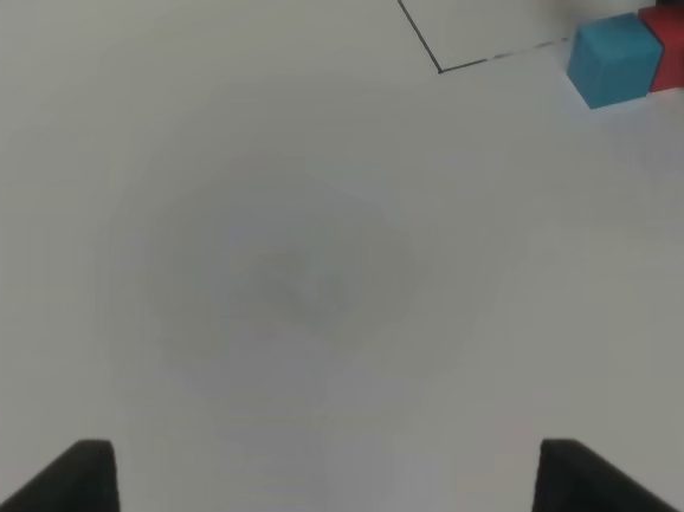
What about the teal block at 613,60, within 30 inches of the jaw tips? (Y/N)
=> Y
